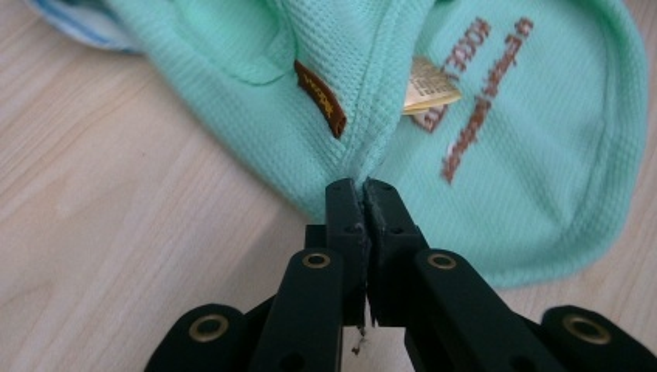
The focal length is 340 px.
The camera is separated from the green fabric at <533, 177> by 125 mm.
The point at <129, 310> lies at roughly 112 mm from the camera.
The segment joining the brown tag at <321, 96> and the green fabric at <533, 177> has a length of 84 mm.
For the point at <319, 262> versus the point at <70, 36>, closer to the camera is the point at <319, 262>.
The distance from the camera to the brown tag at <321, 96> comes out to 112 mm.
